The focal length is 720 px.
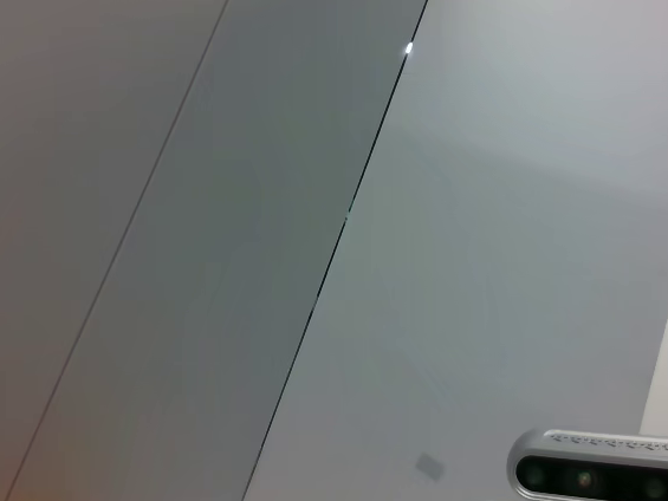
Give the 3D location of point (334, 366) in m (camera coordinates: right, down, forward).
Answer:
(0.000, 0.141, 0.870)

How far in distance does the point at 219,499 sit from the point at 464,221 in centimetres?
43.1

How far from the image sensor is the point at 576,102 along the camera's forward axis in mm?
902

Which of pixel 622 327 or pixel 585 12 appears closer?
pixel 622 327

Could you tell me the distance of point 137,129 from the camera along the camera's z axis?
0.527m

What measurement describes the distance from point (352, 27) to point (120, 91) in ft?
1.245

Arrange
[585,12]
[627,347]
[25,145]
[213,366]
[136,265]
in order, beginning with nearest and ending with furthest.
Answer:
[25,145] < [136,265] < [213,366] < [627,347] < [585,12]

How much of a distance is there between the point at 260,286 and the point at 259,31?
0.260 meters

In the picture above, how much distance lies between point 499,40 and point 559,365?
1.399 feet

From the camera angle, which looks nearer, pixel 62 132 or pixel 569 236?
pixel 62 132

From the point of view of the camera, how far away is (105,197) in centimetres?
51.2

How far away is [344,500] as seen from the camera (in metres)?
0.822

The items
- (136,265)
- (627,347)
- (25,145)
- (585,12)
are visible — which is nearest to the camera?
(25,145)

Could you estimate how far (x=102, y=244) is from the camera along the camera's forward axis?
52.0 centimetres

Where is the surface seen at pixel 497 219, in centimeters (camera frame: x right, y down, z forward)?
(19.8, -3.8, 88.1)

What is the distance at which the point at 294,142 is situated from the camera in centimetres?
74.9

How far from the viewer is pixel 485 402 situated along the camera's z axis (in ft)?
2.692

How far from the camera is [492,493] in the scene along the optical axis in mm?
792

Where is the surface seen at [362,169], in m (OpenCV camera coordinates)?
(0.037, -0.106, 0.935)

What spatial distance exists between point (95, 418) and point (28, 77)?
0.268 m

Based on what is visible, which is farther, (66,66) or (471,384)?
(471,384)

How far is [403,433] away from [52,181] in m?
0.516

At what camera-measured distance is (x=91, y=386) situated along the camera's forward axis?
1.789 feet
